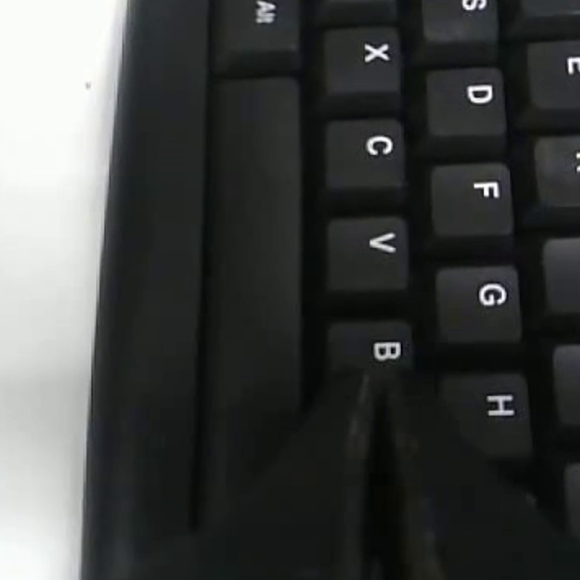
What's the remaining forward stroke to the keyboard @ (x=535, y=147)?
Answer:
4.3 centimeters
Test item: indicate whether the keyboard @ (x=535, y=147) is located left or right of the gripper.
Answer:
right
